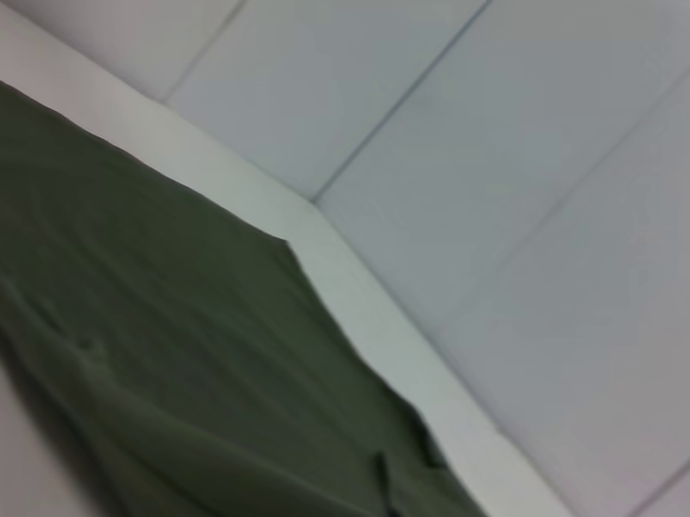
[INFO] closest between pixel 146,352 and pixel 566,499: Pixel 146,352
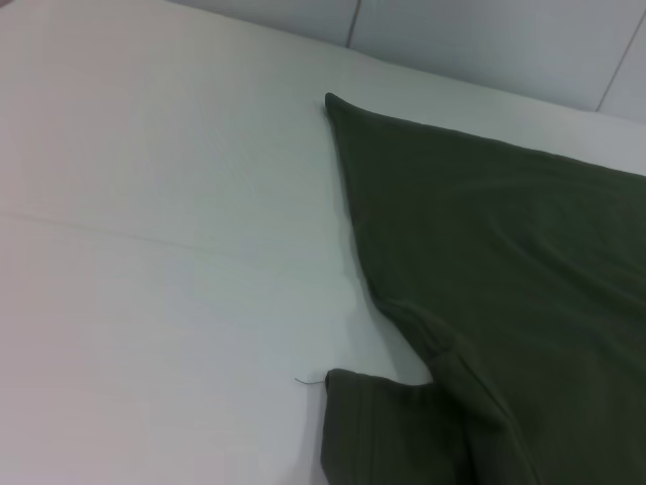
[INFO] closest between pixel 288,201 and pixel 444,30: Pixel 288,201
